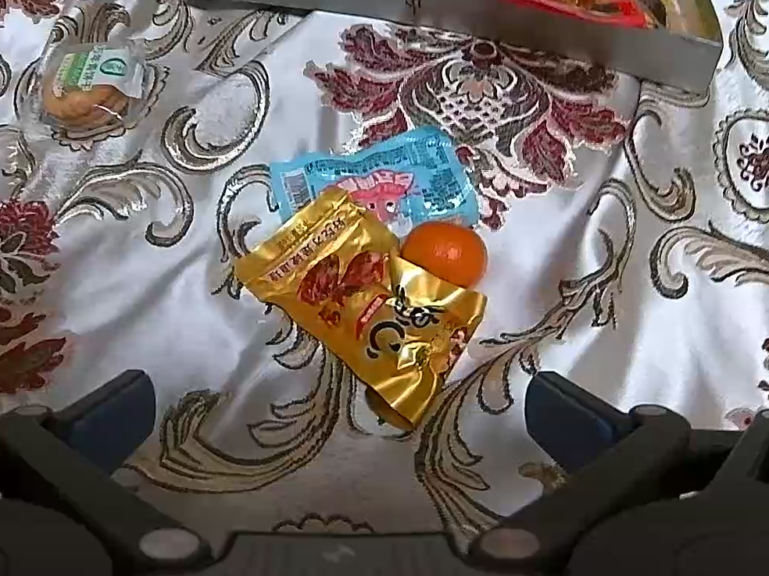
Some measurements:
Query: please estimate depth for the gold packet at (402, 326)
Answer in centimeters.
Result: 21.4 centimeters.
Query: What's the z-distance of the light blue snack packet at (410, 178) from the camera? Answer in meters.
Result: 0.266 meters.
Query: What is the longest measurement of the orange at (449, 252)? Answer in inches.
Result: 1.4 inches.
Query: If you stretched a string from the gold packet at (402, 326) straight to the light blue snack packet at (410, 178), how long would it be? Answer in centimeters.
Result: 8.0 centimeters.
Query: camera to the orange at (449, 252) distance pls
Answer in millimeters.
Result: 230 millimeters.
